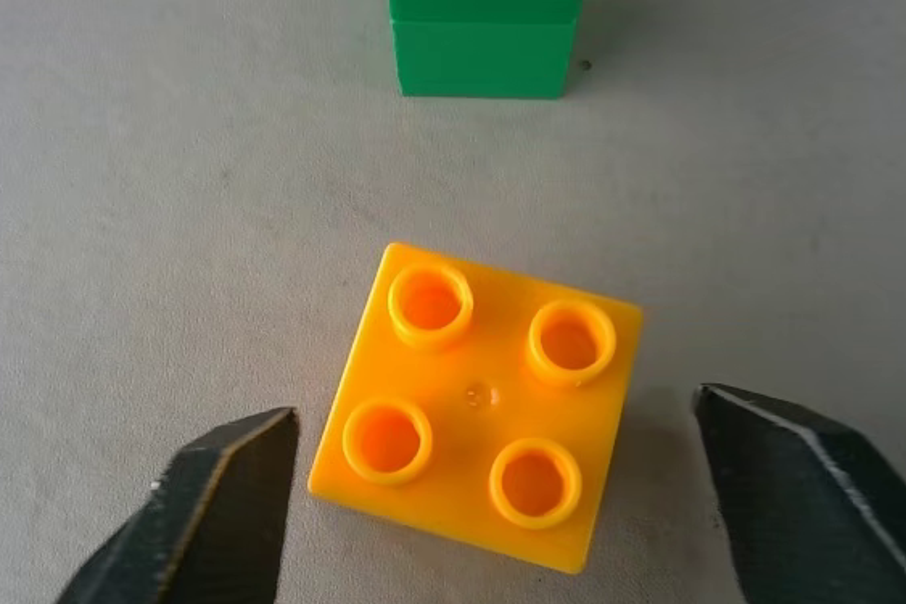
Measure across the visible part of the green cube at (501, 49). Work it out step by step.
Actual size ~ 3.1 cm
Edges: (395, 49), (572, 49)
Apparent size = 572 - 395 = 177 px
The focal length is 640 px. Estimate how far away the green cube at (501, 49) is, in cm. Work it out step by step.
Distance from the camera = focal length * actual size / apparent size = 640 * 3.1 / 177 = 11.2 cm
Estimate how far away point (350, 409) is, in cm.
8.3
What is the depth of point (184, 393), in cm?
10.5
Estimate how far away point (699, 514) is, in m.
0.097
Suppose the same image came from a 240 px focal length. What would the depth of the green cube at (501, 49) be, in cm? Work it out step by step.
Distance from the camera = focal length * actual size / apparent size = 240 * 3.1 / 177 = 4.2 cm
